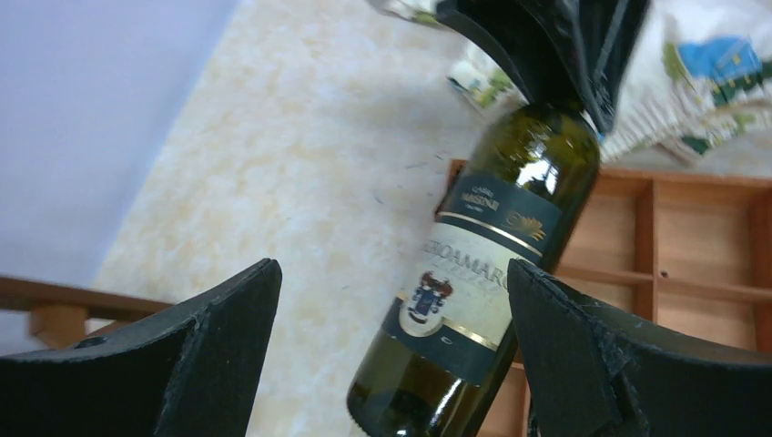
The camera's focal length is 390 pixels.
can u tell if the wine rack at 668,254 is left or right of gripper
right
left shift needed to align gripper with the dark labelled bottle at 443,348? True or false?
False.
How much more forward travel do the fingers need to be level with the wine rack at 668,254 in cm? Just the number.
11.4
